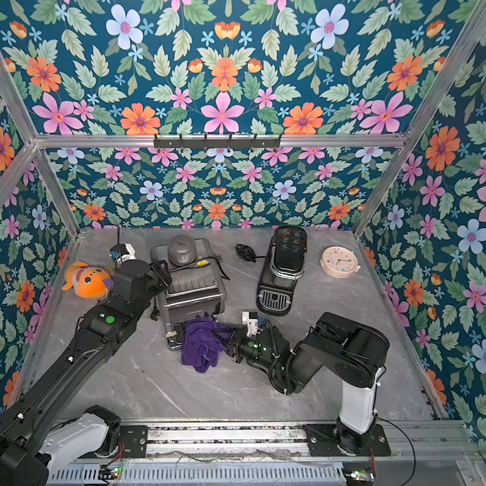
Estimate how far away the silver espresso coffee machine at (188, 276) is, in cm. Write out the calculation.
Opposite edges: (184, 235), (193, 318)
Physical size ≈ 21.0 cm
Size in pixels = √((193 − 184)² + (318 − 235)²) = 83 px
Focal length ≈ 300 px
Depth = focal length × physical size ÷ size in pixels = 300 × 21.0 ÷ 83 = 75.9 cm
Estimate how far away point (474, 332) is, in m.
0.757
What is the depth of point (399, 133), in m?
0.942
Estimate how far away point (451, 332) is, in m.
0.827
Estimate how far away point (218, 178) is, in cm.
108.4
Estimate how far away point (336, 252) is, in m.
1.119
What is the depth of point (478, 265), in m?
0.742
